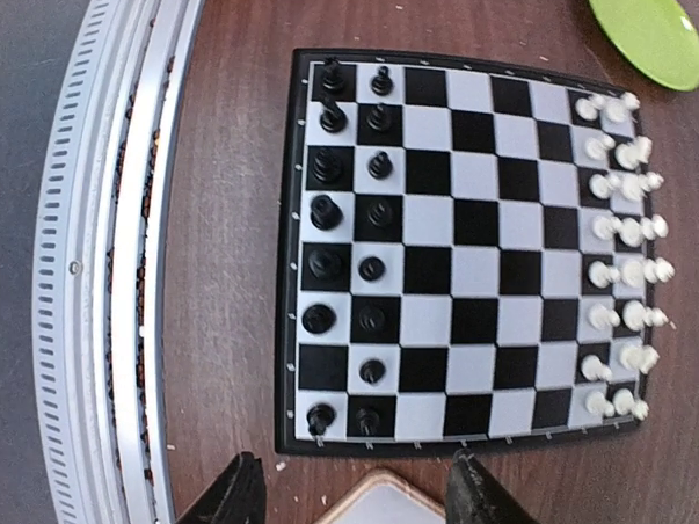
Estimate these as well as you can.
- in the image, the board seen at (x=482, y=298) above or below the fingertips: Above.
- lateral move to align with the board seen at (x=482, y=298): 3 in right.
